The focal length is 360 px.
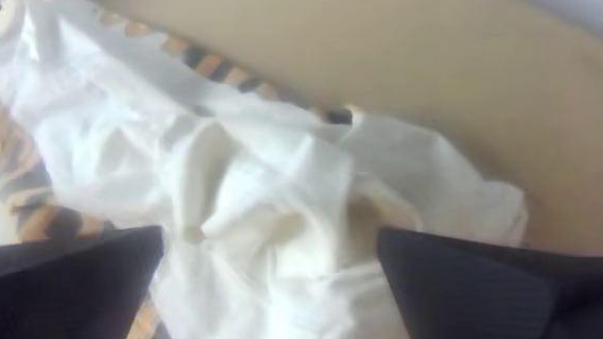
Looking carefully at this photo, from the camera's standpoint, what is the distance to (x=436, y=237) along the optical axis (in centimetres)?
8.5

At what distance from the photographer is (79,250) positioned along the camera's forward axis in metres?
0.06

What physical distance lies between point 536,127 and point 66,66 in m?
0.41

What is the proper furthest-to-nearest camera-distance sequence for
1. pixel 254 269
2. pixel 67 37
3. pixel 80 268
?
pixel 67 37, pixel 254 269, pixel 80 268

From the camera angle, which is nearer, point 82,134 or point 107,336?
point 107,336

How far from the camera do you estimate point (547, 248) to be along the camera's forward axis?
0.19m

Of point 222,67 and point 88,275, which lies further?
point 222,67

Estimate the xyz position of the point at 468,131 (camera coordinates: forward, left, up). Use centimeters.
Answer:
(23.2, -11.6, 2.5)

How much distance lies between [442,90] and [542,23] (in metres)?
0.14

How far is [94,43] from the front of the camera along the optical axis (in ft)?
0.95

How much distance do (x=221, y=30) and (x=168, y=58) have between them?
0.05 meters

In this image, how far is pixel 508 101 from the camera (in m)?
0.23

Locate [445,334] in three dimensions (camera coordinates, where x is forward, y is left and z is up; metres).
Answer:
(0.076, -0.035, -0.040)

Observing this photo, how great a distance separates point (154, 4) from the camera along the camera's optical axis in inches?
13.34

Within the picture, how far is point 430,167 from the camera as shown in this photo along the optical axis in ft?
0.66

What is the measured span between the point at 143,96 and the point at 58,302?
217 mm

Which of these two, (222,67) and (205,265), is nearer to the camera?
(205,265)

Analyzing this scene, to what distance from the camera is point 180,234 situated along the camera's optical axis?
0.630 ft

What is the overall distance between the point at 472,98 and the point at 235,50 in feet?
0.64

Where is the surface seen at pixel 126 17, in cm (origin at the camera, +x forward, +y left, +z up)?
(34.0, 19.2, 16.7)

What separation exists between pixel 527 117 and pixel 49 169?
38.6 cm

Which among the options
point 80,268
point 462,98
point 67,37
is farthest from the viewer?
point 67,37

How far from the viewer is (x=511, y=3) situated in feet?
0.89
